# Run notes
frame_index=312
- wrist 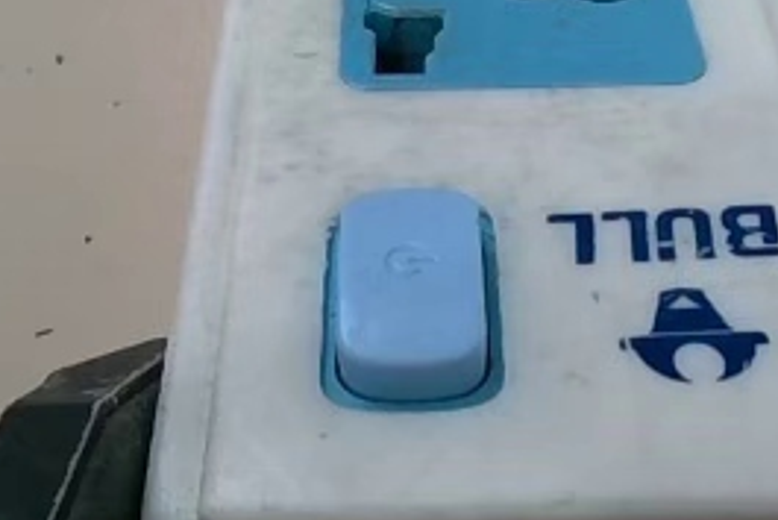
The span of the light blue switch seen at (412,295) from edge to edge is 1.1 centimetres.
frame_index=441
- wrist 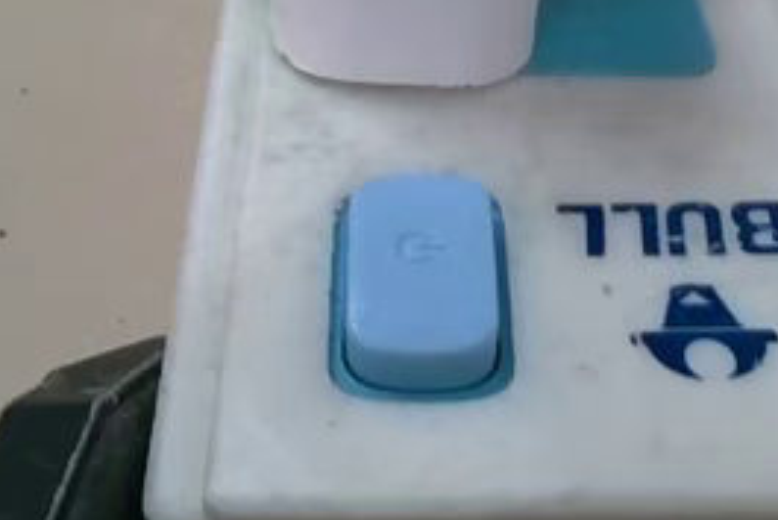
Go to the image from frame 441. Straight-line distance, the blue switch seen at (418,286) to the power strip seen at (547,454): 1.5 centimetres.
